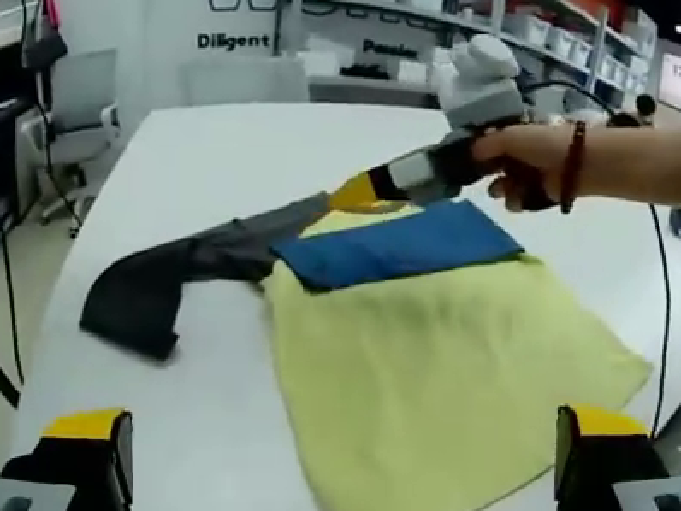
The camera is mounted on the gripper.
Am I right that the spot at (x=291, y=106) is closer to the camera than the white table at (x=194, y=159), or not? No
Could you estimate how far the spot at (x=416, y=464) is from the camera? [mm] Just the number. 215
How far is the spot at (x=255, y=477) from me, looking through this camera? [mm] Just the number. 198
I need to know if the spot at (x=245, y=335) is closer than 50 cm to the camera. Yes
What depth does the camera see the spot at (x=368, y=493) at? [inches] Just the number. 7.7
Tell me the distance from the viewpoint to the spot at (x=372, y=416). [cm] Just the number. 24.7
